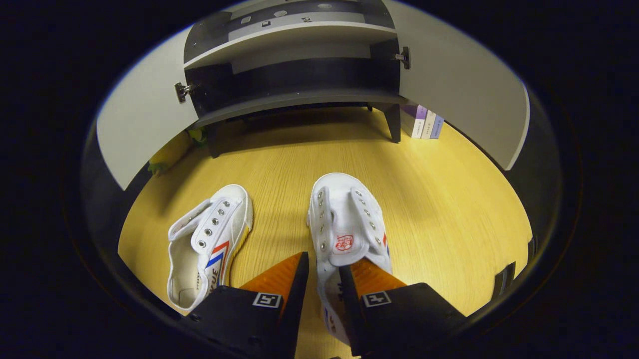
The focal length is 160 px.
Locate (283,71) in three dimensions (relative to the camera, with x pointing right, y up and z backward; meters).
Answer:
(-0.110, 0.384, -0.356)

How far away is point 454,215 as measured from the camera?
176mm

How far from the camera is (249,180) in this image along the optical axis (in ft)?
0.916

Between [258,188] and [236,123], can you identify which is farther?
[236,123]

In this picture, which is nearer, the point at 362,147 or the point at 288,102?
the point at 288,102

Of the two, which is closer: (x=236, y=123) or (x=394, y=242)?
(x=394, y=242)

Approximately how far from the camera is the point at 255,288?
0.075 metres

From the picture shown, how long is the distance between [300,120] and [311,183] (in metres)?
0.304

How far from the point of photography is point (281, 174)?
282 mm

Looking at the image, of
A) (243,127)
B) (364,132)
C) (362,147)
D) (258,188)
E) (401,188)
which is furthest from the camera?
(243,127)

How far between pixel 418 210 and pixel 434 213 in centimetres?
2.7

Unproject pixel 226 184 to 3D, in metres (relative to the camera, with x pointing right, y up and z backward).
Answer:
(-0.184, -0.003, -0.276)

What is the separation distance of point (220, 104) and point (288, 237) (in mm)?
461

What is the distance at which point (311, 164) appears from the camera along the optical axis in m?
0.292

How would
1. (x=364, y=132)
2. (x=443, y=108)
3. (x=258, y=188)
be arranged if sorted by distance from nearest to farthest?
(x=443, y=108), (x=258, y=188), (x=364, y=132)

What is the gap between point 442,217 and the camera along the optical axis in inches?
7.03

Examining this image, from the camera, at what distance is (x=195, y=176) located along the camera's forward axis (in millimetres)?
308

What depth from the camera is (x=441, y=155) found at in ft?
0.919

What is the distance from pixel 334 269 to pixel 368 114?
49.9 centimetres

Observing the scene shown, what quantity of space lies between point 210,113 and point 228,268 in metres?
0.371

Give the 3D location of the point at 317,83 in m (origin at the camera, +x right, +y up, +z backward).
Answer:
(-0.007, 0.315, -0.362)

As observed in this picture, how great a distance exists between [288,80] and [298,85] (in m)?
0.061

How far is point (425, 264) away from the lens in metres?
0.139
